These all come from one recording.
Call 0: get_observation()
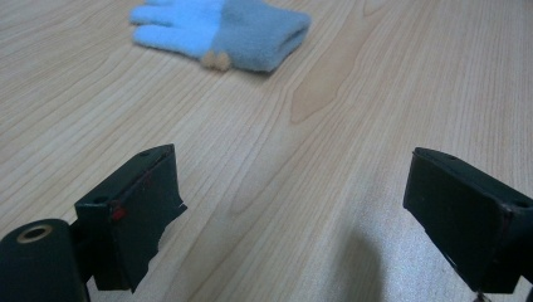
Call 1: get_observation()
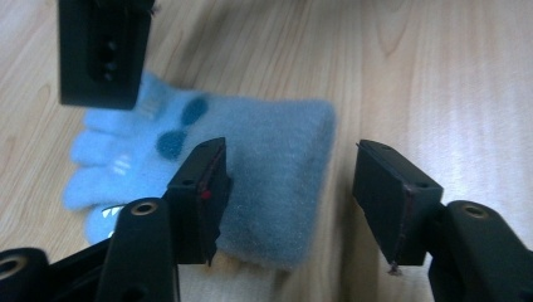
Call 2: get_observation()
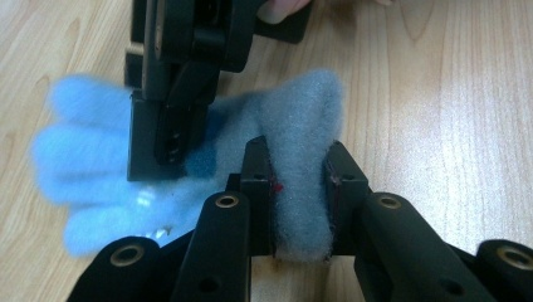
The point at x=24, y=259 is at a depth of 131 mm.
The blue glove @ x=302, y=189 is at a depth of 81 mm.
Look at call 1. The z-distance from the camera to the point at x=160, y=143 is 127 mm.
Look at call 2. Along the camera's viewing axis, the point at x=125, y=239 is 61 mm out.
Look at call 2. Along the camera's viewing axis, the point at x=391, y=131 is 116 mm out.
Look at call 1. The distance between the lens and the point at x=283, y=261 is 102 mm.
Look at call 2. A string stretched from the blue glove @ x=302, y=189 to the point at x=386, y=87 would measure 74 mm.
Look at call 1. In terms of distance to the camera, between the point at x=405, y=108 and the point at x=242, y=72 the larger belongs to the point at x=242, y=72.
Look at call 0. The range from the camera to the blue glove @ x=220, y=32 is 176 mm.
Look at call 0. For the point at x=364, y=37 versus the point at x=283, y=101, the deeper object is the point at x=364, y=37.
